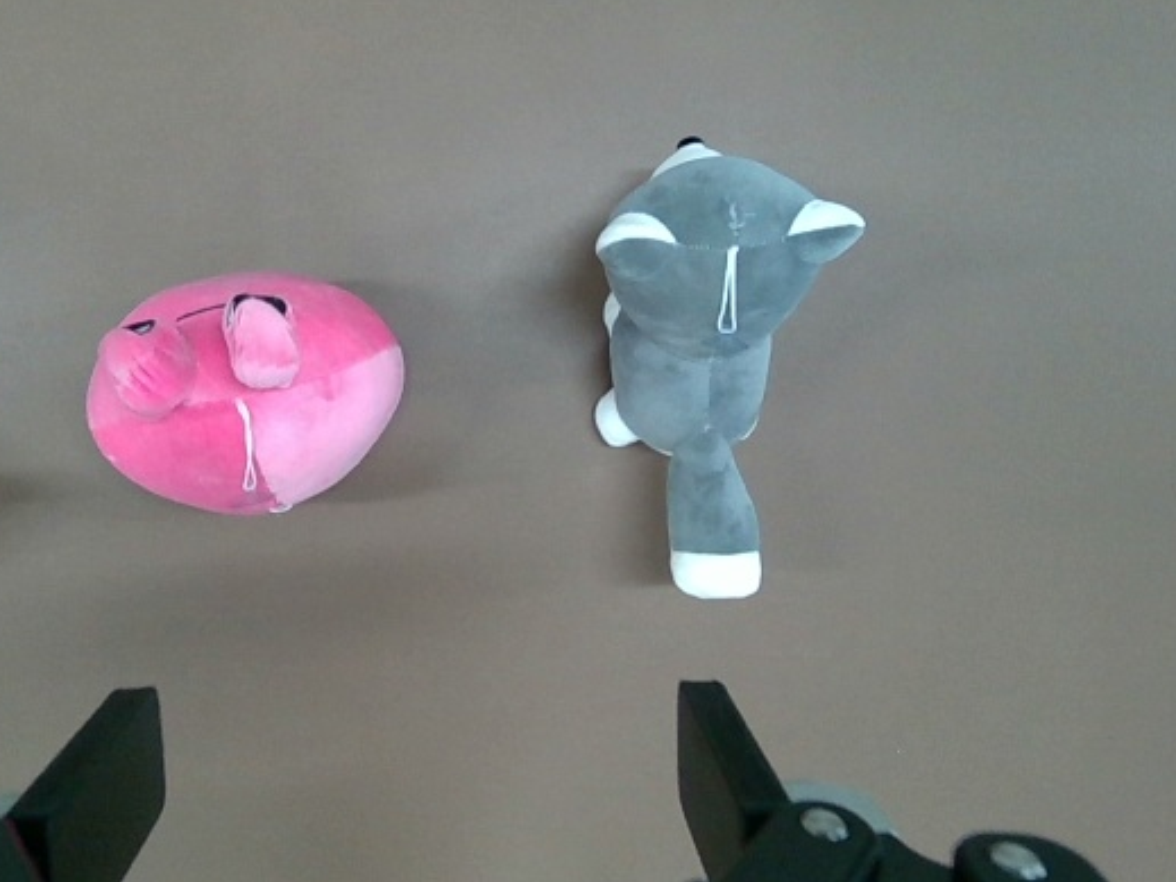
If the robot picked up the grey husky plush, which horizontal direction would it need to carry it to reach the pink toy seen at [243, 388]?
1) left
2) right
1) left
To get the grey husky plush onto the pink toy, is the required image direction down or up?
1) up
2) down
2) down
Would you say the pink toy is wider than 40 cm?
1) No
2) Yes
1) No
